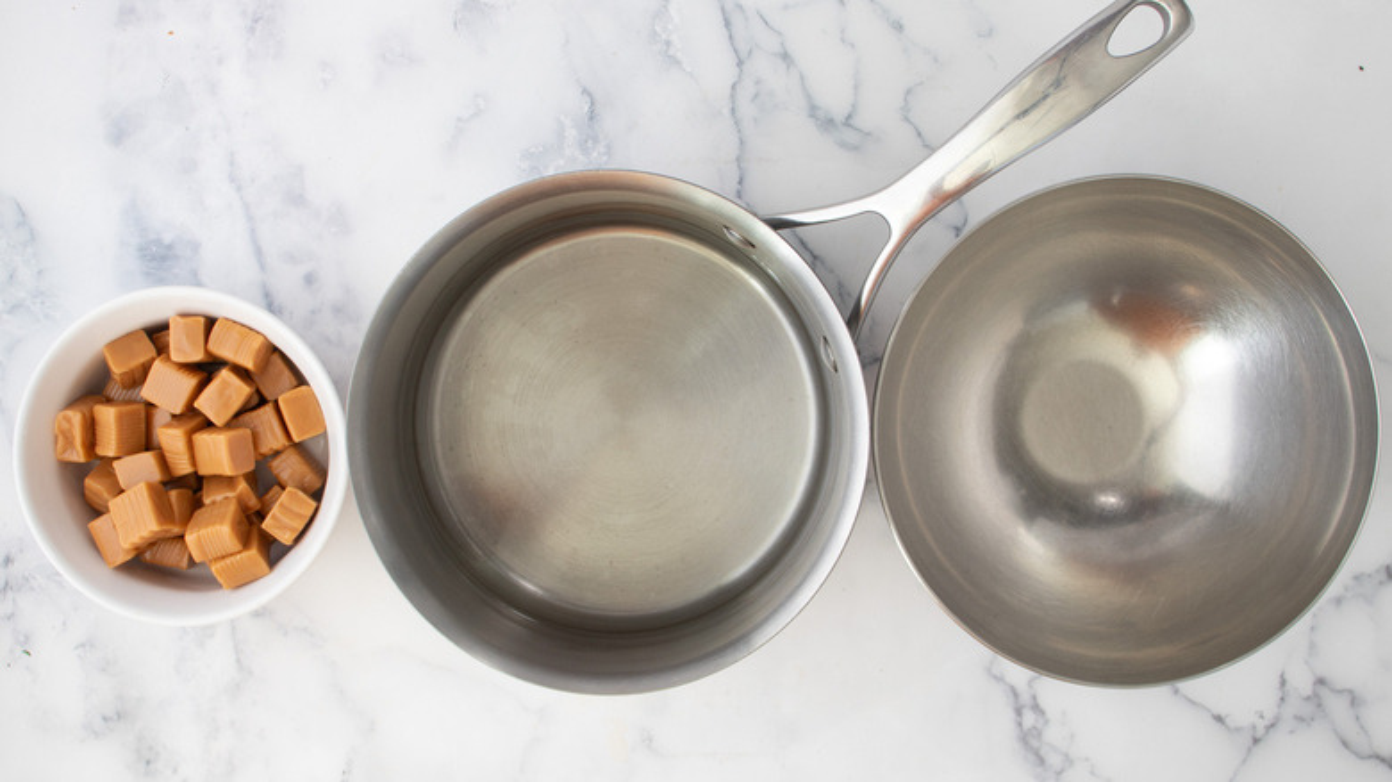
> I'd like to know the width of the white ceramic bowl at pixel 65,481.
about 124 millimeters
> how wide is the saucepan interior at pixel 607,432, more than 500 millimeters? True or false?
false
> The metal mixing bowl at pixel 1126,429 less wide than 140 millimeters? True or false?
false
